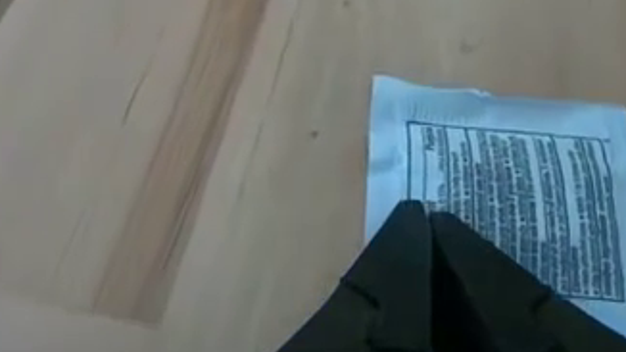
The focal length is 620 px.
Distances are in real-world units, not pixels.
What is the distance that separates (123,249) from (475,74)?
3.21 inches

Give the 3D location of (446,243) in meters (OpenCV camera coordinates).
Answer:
(0.020, 0.010, 0.091)

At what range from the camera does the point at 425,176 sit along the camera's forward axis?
12.3 centimetres

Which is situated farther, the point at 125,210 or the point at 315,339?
the point at 125,210

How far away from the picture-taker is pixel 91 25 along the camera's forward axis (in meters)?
0.129

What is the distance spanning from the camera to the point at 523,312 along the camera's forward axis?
0.069 meters

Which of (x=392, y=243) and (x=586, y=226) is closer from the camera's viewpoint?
(x=392, y=243)

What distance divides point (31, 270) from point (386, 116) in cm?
7.0

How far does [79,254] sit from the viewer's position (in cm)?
11.0

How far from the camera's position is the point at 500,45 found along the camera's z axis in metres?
0.142

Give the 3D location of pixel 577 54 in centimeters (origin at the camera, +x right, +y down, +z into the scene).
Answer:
(6.4, -2.9, 14.4)

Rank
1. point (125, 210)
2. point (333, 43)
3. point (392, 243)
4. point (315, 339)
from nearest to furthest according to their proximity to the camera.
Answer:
point (315, 339) < point (392, 243) < point (125, 210) < point (333, 43)

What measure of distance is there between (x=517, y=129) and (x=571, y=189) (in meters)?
0.017

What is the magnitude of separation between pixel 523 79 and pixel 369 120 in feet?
0.128

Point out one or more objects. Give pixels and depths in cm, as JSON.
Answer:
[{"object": "white packet", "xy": [544, 210], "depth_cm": 12.1}]

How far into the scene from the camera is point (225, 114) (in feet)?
0.412

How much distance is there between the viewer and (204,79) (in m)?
0.128

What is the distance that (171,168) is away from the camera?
0.390 ft
